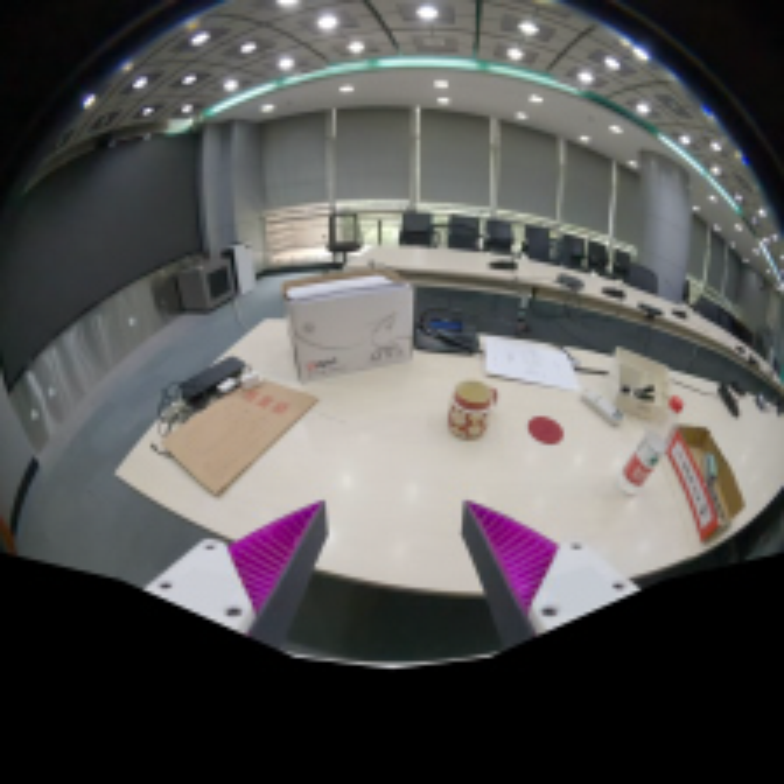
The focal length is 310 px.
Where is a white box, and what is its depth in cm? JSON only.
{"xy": [348, 327], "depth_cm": 73.5}
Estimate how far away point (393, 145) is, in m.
3.814
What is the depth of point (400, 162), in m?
4.010
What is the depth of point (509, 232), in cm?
448.0
